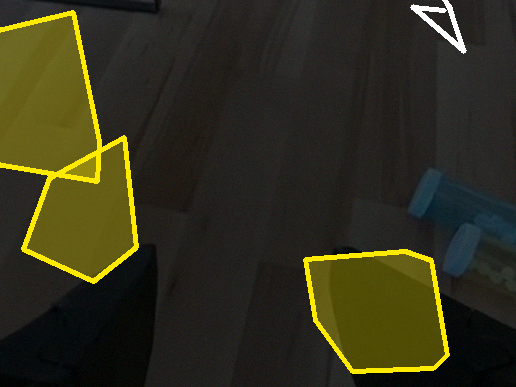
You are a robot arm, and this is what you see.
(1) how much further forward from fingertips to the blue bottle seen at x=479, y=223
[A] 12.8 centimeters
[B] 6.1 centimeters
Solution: [A] 12.8 centimeters
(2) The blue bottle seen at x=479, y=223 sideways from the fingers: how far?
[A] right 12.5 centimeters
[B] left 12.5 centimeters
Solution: [A] right 12.5 centimeters
